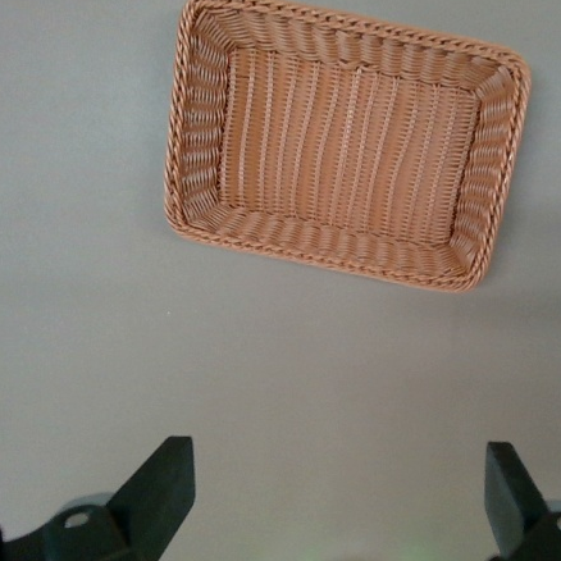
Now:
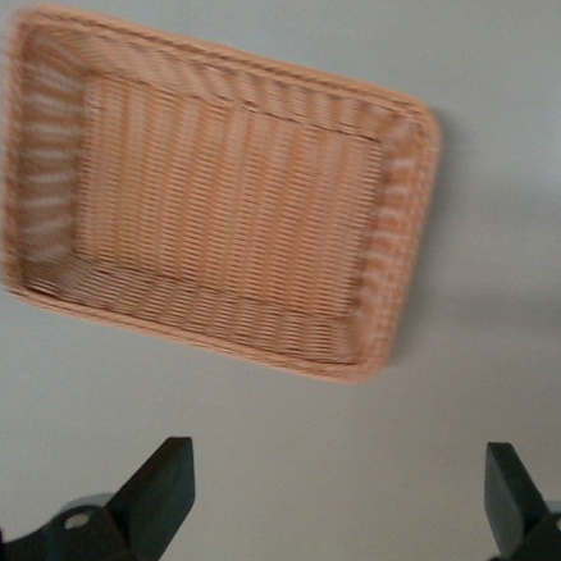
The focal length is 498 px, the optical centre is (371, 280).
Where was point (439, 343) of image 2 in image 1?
[523, 265]
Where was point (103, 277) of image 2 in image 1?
[241, 218]
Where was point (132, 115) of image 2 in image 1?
[264, 81]
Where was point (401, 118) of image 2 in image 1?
[498, 66]
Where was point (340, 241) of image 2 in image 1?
[438, 178]
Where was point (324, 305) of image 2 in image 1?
[428, 234]
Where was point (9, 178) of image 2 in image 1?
[176, 132]
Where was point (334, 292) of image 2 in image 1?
[436, 223]
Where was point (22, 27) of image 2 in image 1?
[192, 7]
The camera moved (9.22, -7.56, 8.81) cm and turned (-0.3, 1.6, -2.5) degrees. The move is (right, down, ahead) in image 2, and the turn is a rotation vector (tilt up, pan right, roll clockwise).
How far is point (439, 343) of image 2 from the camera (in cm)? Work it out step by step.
In image 1: (523, 265)
Lens distortion: small
Without the rotation = (523, 265) rotated by (0.3, -1.6, 2.5) degrees = (509, 269)
Parallax in y = 269 − 343 = -74 px
Pixels from centre = 269 − 280 = -11 px
Depth = (focal length × move down − pixels from centre × move ahead) / parallax = (498 × (-7.56) − (-11) × 8.81) / (-74) = (-3764.88 − (-96.91)) / (-74) = -3667.97 / (-74) = 49.6 cm
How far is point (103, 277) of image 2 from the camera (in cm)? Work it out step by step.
In image 1: (241, 218)
Lens distortion: small
Without the rotation = (241, 218) rotated by (0.3, -1.6, 2.5) degrees = (229, 209)
Parallax in x = 229 − 103 = 126 px
Pixels from centre = 229 − 371 = -142 px
Depth = (focal length × move right − pixels from centre × move ahead) / parallax = (498 × 9.22 − (-142) × 8.81) / 126 = (4591.56 − (-1251.02)) / 126 = 5842.58 / 126 = 46.4 cm
